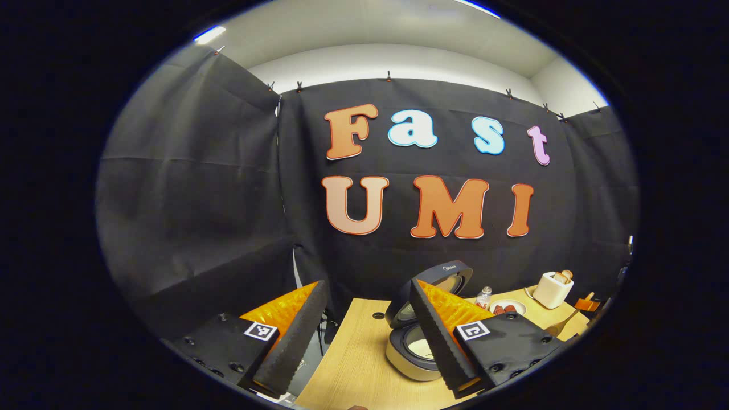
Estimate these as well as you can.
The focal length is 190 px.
Looking at this photo, is the point at (236, 142) farther from the camera than the point at (319, 183)? True or false?
false

Which is nearest the camera out of the point at (393, 274) and the point at (233, 251)? Reply in plain English.
The point at (233, 251) is nearer the lens.

At what distance from the camera does the point at (304, 168) appear? Reply in plain English.
Looks like 91 cm.

How far does the camera sit from the point at (352, 238)? Reply in plain English.
Looks like 87 cm.

How far does the point at (296, 107) lie from the point of view of this shot? Reply in plain English.
Estimated at 85 cm.

